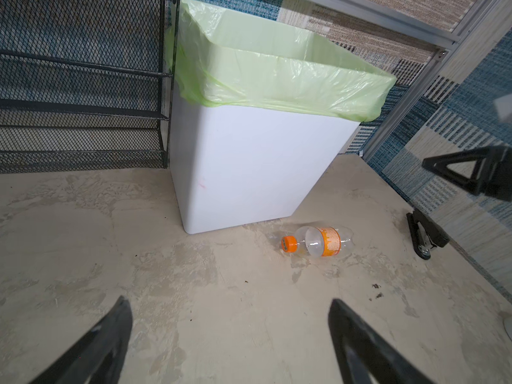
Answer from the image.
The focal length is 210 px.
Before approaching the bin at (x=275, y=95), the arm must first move 5.6 cm to the right and 6.4 cm up.
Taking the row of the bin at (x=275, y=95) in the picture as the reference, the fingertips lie below it.
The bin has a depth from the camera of 25.2 cm.
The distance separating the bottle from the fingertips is 38.3 cm.
